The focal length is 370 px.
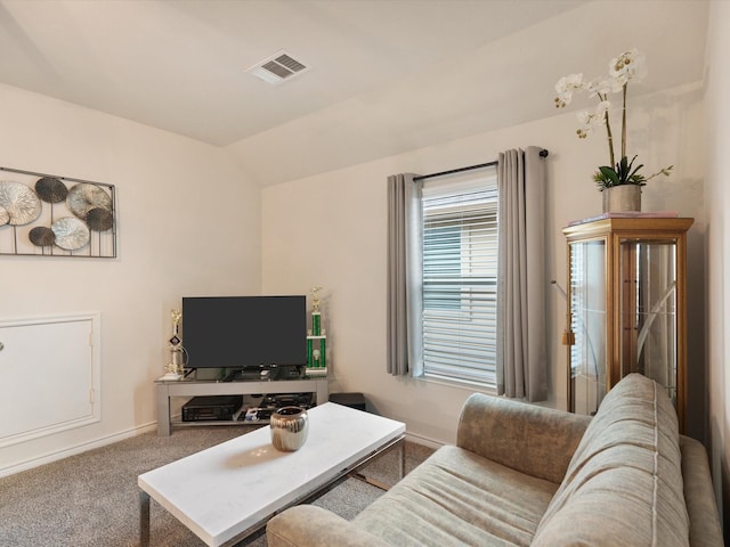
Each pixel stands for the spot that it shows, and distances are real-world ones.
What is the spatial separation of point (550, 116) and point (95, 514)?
3.54 metres

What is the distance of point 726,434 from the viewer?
109 centimetres

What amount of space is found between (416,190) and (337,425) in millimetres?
1813

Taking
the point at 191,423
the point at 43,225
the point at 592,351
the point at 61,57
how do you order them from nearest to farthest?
the point at 592,351
the point at 61,57
the point at 43,225
the point at 191,423

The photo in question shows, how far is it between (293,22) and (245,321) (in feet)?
7.57

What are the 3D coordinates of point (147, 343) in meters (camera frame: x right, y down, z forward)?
(-1.87, 0.60, 3.19)

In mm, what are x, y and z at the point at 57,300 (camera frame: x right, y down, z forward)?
(-2240, 195, 2707)

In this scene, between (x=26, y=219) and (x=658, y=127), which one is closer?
(x=658, y=127)

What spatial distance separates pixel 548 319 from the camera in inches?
93.7

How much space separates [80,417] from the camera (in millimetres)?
2795

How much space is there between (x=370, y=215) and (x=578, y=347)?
75.5 inches

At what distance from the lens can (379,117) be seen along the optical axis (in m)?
2.81

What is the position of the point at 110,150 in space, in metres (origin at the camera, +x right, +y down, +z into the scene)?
(-2.04, -0.98, 2.97)

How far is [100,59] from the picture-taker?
88.0 inches

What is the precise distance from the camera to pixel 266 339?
3.29 metres

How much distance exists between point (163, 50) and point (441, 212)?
2.09 m

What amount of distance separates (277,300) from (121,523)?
1.82 m

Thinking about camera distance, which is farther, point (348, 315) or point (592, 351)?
point (348, 315)

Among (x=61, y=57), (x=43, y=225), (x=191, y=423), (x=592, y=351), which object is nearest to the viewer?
(x=592, y=351)

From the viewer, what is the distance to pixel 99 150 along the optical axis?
2.92m

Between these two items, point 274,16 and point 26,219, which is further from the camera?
point 26,219

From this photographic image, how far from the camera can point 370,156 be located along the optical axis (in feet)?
10.5

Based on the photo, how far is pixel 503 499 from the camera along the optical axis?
1.45 m
